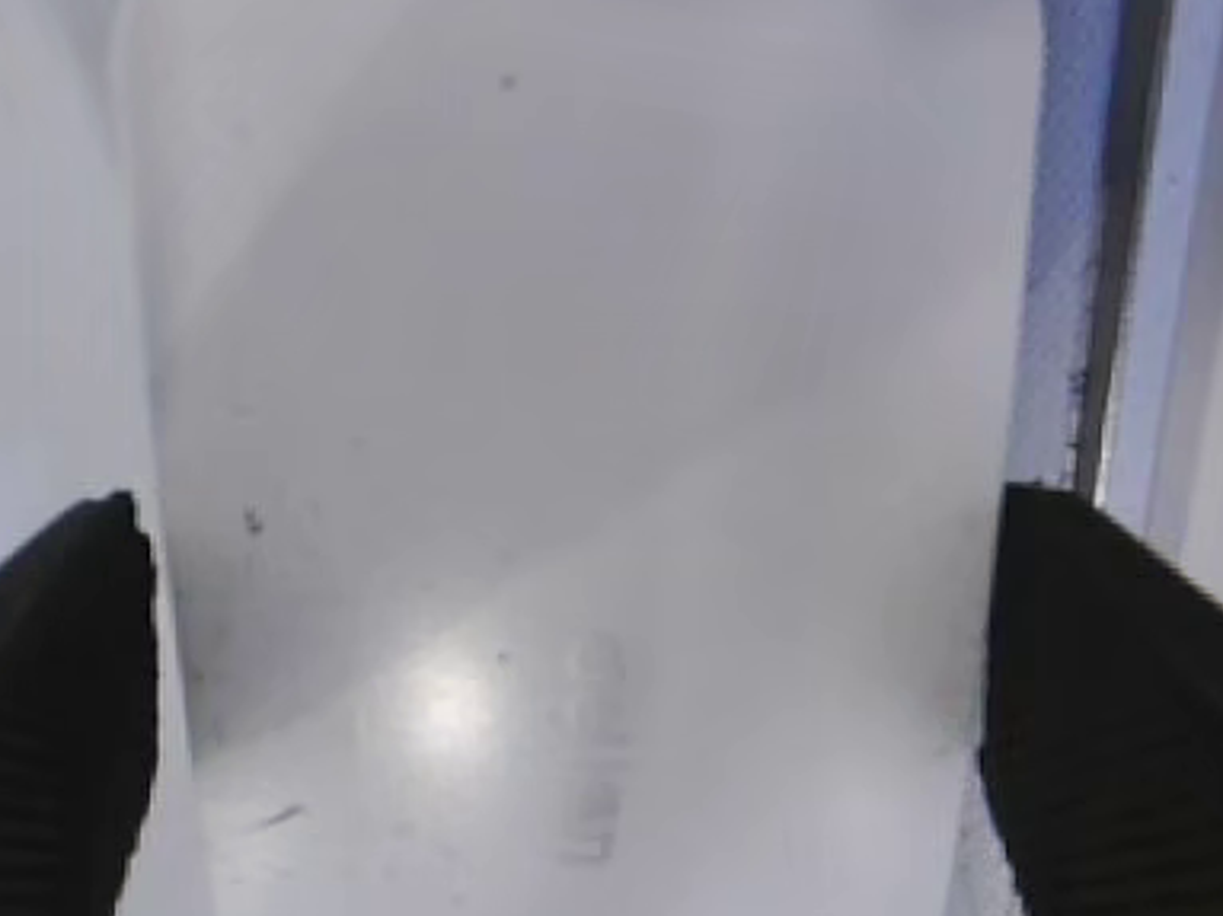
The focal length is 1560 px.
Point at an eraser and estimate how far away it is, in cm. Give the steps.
Pixel: (576, 292)
Opposite edges: (158, 453), (1004, 453)
Size in pixels = 1004 - 158 = 846 px
True size ≈ 6.2 cm
Depth = focal length · true size / size in pixels = 1560 · 6.2 / 846 = 11.4 cm
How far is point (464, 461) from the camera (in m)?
0.113
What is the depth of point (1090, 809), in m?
0.100
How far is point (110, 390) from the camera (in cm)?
15.4
